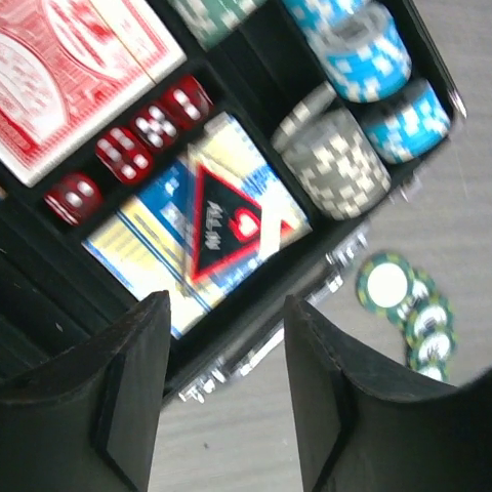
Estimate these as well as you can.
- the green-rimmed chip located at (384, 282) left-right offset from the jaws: 100 mm right
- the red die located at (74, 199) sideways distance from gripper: 66 mm left
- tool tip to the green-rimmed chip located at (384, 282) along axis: 81 mm
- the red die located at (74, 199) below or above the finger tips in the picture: above
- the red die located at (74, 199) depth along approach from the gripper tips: 58 mm
